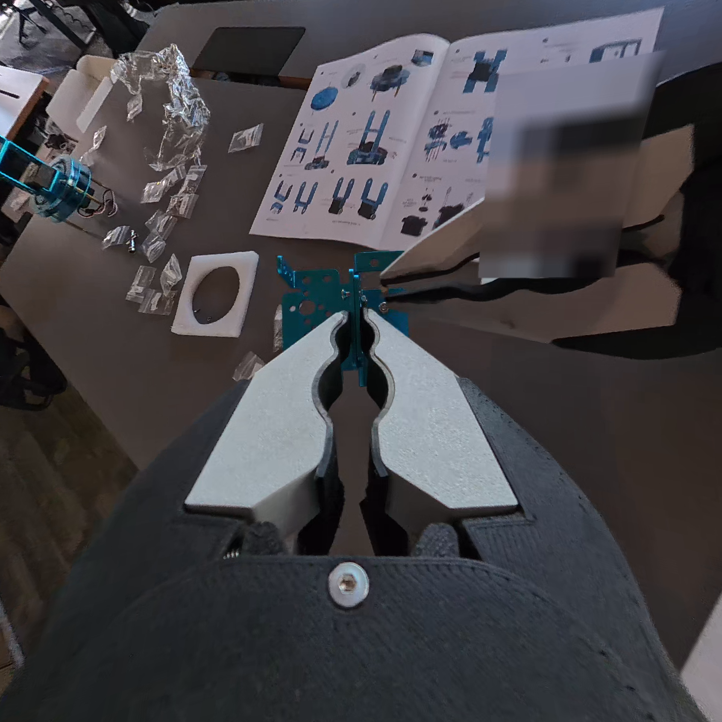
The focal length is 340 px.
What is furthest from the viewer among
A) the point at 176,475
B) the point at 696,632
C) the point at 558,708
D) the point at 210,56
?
the point at 210,56

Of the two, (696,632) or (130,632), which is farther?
(696,632)

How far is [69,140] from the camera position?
4.713 ft

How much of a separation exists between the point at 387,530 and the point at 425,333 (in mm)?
185

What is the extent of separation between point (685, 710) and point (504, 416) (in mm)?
50

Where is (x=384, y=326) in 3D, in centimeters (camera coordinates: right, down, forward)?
(0.8, -1.2, 11.9)

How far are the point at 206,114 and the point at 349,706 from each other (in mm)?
767

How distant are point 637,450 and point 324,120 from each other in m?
0.518

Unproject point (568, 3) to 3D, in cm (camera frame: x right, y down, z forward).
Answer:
(22.9, -39.3, 36.1)

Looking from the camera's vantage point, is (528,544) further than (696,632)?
No

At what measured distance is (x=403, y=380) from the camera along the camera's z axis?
0.095m

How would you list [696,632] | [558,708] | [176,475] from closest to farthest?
[558,708] < [176,475] < [696,632]

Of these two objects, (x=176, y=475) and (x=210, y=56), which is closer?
(x=176, y=475)

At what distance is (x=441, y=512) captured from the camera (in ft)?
0.214

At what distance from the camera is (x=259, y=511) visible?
65 mm

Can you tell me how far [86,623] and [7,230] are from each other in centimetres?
344.1

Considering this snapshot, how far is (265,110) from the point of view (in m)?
0.527

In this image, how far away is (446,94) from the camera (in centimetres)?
39.3

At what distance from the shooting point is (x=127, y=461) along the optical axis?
1.967 m

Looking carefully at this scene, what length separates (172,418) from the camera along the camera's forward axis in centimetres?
45.1

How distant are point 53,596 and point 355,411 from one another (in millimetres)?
2688

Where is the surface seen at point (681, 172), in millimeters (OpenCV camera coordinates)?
(98, -57, 103)

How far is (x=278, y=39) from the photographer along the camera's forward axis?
1.822 feet
